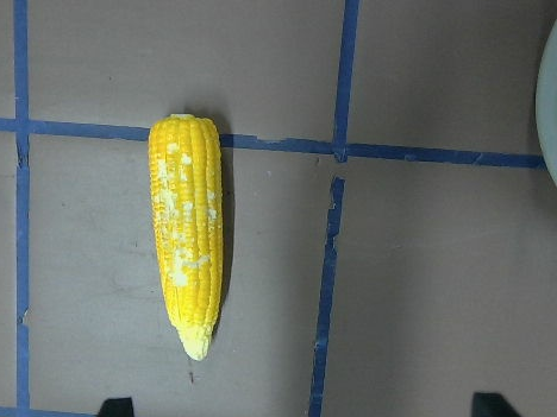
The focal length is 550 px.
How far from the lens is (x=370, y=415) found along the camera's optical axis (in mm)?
452

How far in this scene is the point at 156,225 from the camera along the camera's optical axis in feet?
1.264

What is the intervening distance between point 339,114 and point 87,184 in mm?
197

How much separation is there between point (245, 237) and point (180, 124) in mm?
105

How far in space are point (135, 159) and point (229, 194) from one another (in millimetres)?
75

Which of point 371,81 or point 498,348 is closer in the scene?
point 371,81

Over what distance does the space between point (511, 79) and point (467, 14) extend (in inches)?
2.22

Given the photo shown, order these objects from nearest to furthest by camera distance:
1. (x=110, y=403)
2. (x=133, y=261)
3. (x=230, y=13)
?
1. (x=110, y=403)
2. (x=230, y=13)
3. (x=133, y=261)

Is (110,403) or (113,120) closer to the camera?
(110,403)

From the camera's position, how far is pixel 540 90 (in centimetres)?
37.3

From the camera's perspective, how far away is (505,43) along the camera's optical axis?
402 mm

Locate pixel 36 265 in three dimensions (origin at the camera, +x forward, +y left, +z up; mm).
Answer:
(424, 189, -45)

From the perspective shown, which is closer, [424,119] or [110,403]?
[110,403]

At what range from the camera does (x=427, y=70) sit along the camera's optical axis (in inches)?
15.90

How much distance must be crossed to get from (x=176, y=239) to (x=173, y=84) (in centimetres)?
11.5

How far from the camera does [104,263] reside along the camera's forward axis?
0.425m

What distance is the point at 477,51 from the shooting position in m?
0.402

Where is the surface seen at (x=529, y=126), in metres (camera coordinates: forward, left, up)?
(0.413, -0.183, 0.060)

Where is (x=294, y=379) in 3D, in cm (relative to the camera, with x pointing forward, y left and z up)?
(44.5, -1.3, -13.8)

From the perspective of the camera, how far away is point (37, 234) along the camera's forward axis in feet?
1.377

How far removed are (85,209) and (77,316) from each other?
8.7cm

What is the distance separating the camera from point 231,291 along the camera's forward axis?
432 mm

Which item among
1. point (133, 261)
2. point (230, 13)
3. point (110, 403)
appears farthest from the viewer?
point (133, 261)
